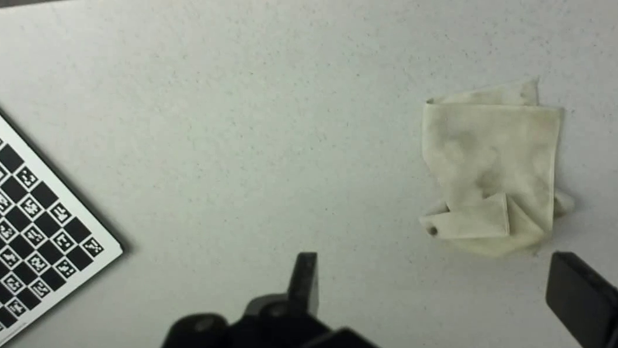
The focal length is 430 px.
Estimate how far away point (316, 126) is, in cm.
51.3
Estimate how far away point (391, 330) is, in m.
0.626
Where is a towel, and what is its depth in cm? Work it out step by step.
Pixel: (489, 152)
Endpoints: (482, 89), (502, 255)
Size in pixels = √((502 - 482)² + (255 - 89)²) = 167 px
True size ≈ 18.7 cm
Distance = focal length · true size / size in pixels = 430 · 18.7 / 167 = 48.1 cm
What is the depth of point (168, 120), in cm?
52.7
